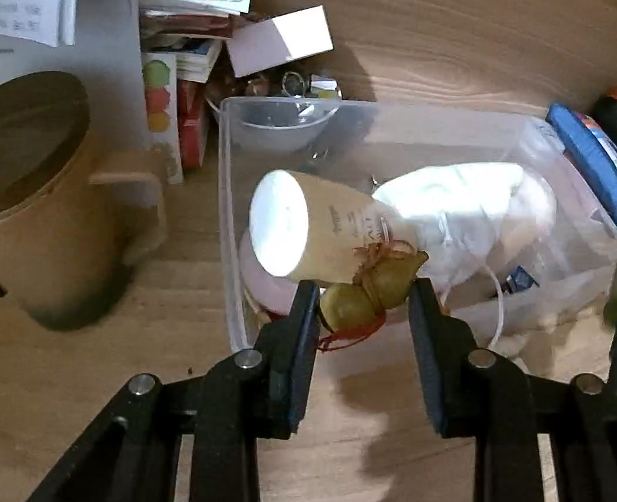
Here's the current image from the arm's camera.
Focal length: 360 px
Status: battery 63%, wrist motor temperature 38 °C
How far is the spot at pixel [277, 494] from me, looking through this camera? about 6.0 inches
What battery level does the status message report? The battery level is reported as 63%.
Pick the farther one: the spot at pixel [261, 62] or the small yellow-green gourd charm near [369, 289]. the spot at pixel [261, 62]
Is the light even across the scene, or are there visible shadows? Uneven, with visible shadows
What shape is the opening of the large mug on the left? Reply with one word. Round
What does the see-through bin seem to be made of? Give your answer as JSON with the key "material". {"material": "plastic"}
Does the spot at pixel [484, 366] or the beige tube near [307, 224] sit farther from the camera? the beige tube near [307, 224]
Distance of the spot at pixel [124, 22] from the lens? about 5.3 inches
